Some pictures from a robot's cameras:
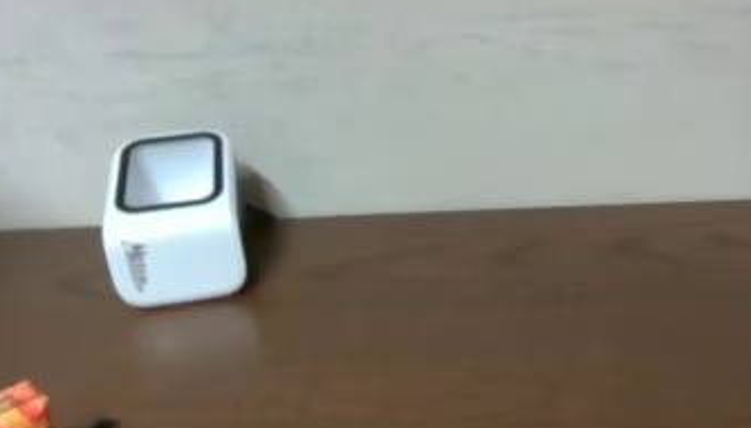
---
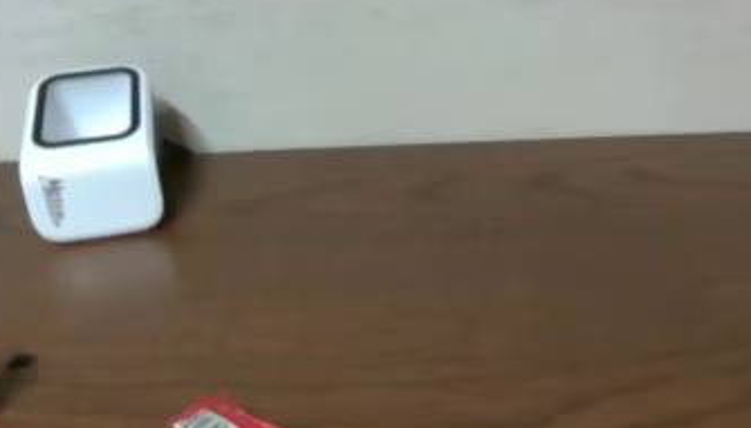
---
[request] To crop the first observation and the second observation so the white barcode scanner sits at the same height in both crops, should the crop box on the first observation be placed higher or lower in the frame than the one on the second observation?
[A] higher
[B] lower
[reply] B
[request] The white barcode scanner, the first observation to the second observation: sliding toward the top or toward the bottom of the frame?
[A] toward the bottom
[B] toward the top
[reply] B
